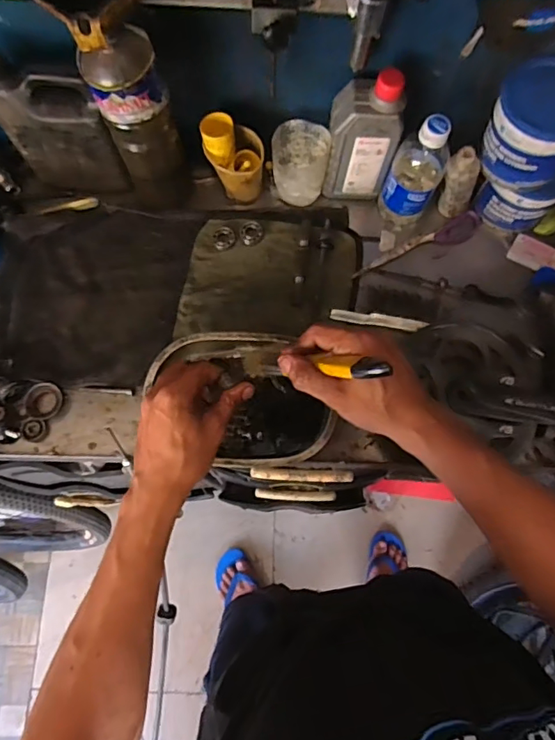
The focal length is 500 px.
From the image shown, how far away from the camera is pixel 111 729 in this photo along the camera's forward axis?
0.352 metres

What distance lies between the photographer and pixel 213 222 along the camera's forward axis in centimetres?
68.0

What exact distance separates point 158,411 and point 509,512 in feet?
0.982

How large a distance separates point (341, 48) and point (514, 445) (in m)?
0.472

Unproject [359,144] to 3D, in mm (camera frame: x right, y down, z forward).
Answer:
(98, -271, 606)

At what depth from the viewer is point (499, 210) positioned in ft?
2.184

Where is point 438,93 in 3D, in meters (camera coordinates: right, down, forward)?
(0.189, -0.325, 0.591)

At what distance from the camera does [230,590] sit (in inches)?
51.67

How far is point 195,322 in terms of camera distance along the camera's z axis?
639mm

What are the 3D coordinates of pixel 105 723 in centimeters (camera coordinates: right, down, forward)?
(-12.0, 24.6, 35.0)

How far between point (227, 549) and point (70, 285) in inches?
37.45

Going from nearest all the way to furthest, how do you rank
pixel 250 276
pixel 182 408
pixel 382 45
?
pixel 182 408 → pixel 382 45 → pixel 250 276

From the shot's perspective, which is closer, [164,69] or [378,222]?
[164,69]

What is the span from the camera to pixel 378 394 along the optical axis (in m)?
0.417

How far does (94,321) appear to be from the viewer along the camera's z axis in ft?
2.106

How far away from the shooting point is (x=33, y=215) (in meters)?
0.672

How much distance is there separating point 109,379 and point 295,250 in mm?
290

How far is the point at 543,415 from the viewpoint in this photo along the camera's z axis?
56.4 centimetres

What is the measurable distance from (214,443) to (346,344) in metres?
0.146

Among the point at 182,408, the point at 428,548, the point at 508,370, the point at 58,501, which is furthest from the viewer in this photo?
the point at 428,548

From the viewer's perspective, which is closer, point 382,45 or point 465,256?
point 382,45

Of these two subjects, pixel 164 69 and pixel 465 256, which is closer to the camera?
pixel 164 69

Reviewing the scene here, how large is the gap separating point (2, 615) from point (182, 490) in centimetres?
122.6
